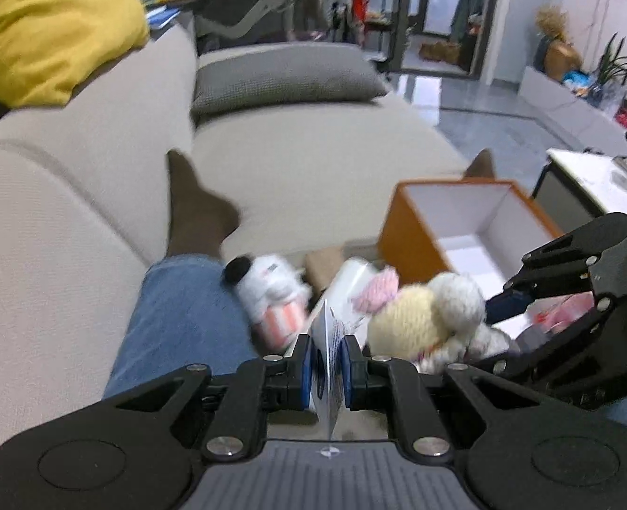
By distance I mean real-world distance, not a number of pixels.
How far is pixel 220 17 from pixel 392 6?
1802mm

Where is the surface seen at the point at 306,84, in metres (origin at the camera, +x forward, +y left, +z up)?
(0.889, 0.023, 0.462)

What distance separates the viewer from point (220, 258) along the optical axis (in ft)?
1.629

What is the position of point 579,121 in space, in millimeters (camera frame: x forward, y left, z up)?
(2335, -2321, 1217)

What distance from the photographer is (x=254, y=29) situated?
1.335m

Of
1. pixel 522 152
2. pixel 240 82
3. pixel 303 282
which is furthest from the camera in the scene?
pixel 522 152

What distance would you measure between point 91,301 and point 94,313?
1.3 cm

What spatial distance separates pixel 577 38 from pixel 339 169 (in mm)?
3508

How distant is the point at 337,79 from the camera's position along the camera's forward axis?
2.951 feet

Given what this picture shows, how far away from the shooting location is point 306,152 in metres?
0.729

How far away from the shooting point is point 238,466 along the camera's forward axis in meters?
0.056

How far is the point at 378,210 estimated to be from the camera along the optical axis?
59.6 centimetres

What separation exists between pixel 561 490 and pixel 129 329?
0.388 m

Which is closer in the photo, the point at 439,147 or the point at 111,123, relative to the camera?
the point at 111,123

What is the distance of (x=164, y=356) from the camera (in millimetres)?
285

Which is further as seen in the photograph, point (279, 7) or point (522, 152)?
point (522, 152)

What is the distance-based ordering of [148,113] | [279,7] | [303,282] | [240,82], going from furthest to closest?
[279,7], [240,82], [148,113], [303,282]

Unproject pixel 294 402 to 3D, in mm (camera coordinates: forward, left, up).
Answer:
(96, 6, -42)

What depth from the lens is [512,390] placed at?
76 mm

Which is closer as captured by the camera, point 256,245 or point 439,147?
point 256,245

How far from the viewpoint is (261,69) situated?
889 millimetres

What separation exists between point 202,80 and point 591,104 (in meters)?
3.183

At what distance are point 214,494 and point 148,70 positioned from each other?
31.64 inches
